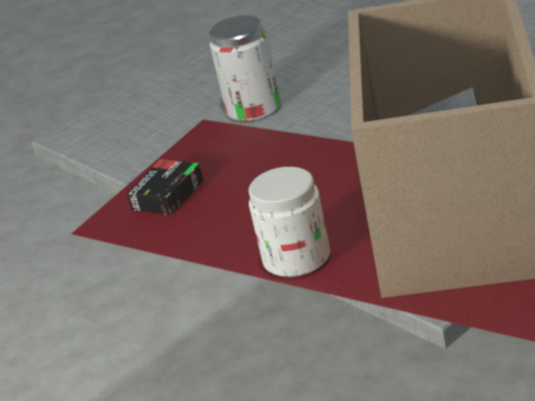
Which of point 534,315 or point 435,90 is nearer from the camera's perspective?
point 534,315

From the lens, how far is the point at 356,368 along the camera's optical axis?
247.3 cm

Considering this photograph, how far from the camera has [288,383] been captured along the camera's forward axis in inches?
97.48

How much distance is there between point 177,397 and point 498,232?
130.6 centimetres

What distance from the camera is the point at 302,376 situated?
8.154 feet

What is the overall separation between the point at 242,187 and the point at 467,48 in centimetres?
35.1

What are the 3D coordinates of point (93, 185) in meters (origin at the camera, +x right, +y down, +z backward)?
(-0.469, -0.039, -3.306)

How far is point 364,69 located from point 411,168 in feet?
0.685

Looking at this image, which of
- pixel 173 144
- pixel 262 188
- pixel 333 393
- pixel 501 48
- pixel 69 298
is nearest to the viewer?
pixel 262 188

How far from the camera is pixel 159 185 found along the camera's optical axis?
1633mm

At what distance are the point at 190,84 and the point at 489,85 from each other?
560mm

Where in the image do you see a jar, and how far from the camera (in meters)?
[244,68], 1.746 meters

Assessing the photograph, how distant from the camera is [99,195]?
3258 mm

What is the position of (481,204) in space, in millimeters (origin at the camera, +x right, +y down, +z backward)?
(228, 4, -1310)

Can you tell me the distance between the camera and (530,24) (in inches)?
74.34

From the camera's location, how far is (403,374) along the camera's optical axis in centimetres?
243.1

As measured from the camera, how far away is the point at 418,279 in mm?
1367

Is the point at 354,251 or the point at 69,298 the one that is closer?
the point at 354,251
